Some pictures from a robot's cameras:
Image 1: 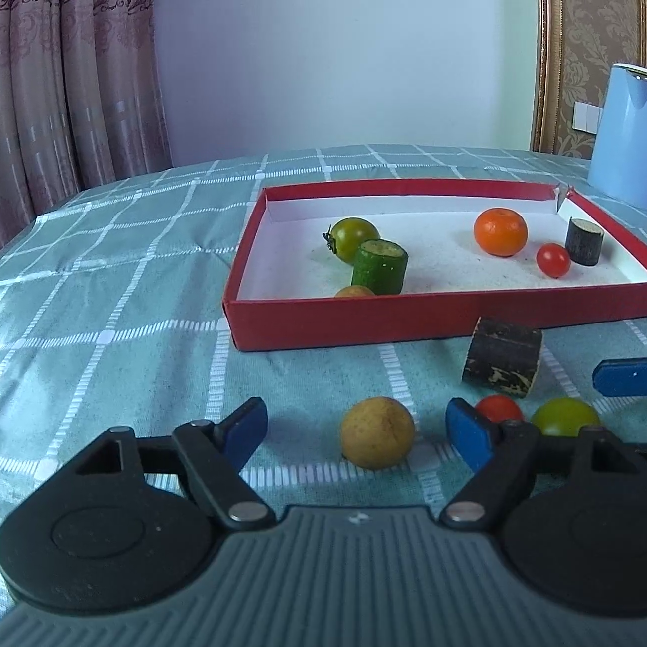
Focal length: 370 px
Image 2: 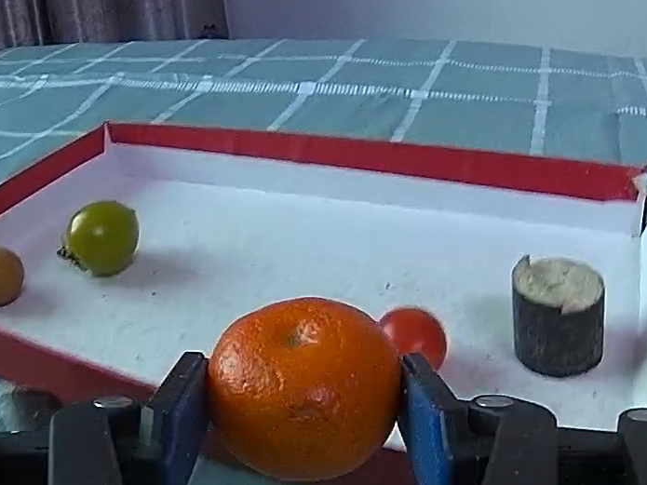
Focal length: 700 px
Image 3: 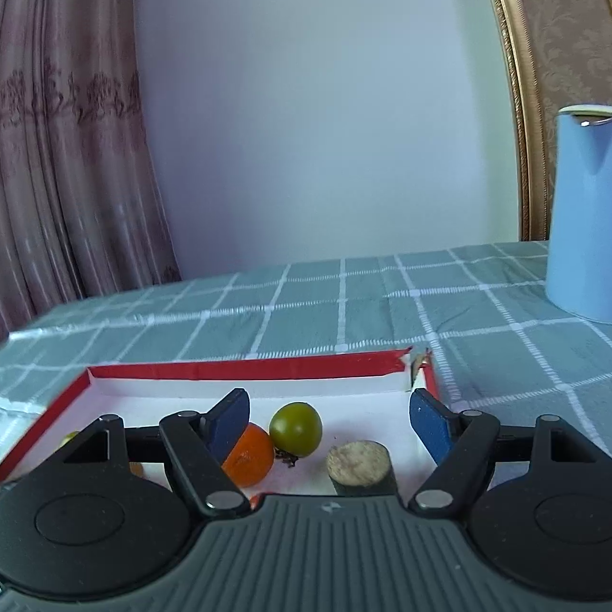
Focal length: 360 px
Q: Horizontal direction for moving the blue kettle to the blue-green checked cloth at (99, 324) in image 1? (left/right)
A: left
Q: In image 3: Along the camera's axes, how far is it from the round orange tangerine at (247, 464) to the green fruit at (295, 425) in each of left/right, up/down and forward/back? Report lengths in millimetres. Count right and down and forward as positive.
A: +28, -20, +18
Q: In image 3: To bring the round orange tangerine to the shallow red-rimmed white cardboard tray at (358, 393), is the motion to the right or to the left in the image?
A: right
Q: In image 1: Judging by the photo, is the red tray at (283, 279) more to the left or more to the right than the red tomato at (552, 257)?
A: left
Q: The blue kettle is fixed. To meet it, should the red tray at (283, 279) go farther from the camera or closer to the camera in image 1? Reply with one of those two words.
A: farther
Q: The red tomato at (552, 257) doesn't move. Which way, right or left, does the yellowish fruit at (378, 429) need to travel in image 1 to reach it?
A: right
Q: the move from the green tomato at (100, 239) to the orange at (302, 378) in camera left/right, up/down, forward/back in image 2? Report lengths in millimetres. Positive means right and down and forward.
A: +92, +15, -188
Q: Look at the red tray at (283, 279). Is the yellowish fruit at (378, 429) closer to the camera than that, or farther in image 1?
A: closer
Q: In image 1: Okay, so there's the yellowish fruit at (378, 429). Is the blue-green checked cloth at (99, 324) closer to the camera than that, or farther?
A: farther
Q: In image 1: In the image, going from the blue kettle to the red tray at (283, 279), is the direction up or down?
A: down
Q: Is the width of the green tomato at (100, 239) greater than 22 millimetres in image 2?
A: Yes
